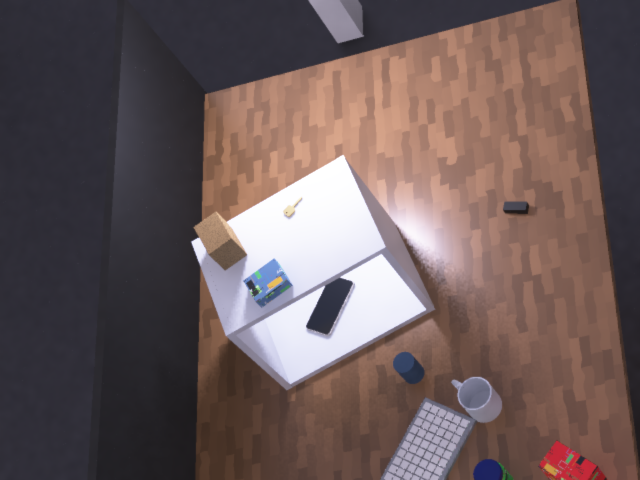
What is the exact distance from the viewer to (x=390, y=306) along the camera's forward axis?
328.5 centimetres

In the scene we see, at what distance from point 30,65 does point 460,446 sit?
281.0 cm

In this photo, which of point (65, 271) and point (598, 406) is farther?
point (65, 271)

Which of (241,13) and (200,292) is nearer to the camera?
(200,292)

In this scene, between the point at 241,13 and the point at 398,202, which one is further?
the point at 241,13

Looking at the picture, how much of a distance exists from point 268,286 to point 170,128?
0.691m

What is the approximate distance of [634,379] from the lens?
151.99 inches

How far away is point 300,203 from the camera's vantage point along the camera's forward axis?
3.139 meters

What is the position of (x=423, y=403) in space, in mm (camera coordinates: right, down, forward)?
(221, 349, 3147)

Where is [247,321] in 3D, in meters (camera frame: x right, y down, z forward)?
(-0.150, 0.169, 3.056)

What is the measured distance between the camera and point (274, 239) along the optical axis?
3.124 m

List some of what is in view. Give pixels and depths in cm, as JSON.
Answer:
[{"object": "box", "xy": [267, 283], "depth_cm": 304.5}, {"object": "cylinder", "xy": [408, 367], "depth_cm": 314.0}]

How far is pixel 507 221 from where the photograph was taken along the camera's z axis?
328.4 cm

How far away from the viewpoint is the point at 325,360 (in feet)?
10.789

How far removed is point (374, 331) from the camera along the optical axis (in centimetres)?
327.2

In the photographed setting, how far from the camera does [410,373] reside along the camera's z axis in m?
3.148

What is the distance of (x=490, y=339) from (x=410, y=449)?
294 mm

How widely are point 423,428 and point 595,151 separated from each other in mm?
731
